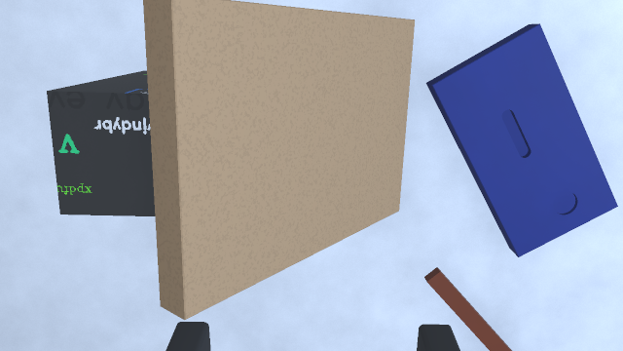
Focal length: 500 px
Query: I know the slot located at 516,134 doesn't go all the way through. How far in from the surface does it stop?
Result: 0.5 cm
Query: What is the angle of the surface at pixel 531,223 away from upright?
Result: 90°
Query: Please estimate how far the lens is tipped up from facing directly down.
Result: 16°
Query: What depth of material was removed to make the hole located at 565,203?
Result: 0.3 cm
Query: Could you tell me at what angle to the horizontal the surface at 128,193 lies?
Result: 0°
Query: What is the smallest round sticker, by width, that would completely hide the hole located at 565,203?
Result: 1.9 cm
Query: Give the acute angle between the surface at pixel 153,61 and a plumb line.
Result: 51°
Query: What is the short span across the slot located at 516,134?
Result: 0.9 cm
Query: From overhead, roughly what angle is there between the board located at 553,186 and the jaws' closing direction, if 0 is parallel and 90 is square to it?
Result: 60°
